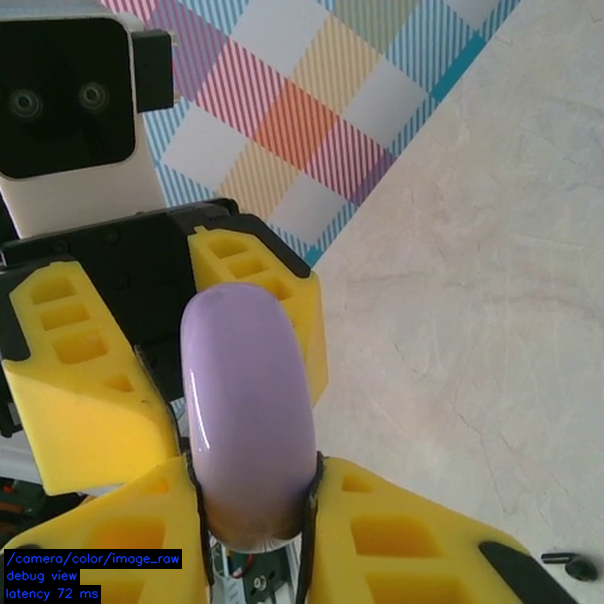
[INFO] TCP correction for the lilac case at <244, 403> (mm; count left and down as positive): (2, -26)
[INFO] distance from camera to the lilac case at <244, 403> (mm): 74
